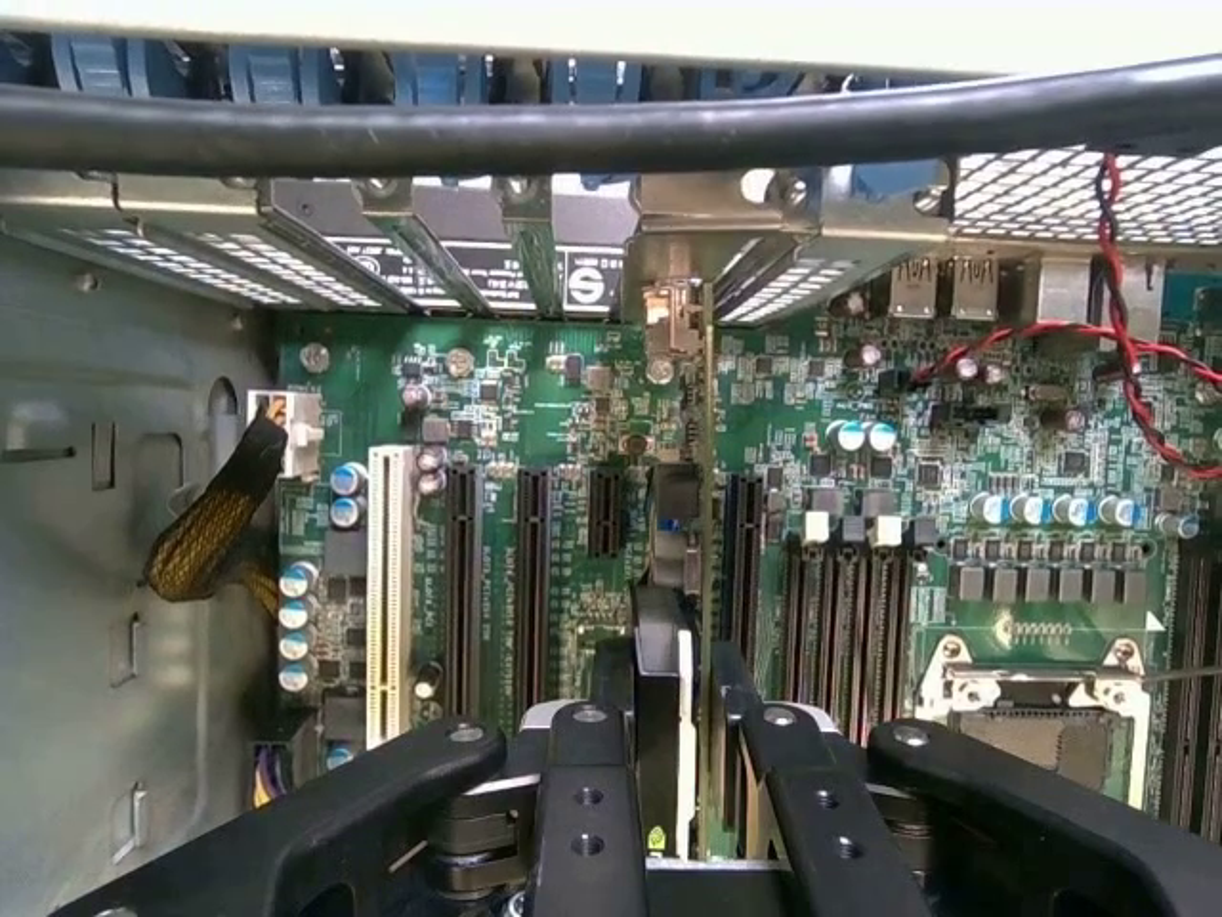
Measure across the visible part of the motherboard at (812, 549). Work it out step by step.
Physical size ≈ 27.5 cm
Opposite edges: (280, 520), (1178, 569)
Size in pixels = √((1178 − 280)² + (569 − 520)²) = 899 px
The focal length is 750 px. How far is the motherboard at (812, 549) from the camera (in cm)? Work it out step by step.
Depth = focal length × physical size ÷ size in pixels = 750 × 27.5 ÷ 899 = 22.9 cm
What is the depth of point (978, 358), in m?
0.22
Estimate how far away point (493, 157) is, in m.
0.08
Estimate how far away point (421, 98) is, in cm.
9.4
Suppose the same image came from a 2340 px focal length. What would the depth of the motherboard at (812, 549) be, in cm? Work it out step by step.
Depth = focal length × physical size ÷ size in pixels = 2340 × 27.5 ÷ 899 = 71.6 cm
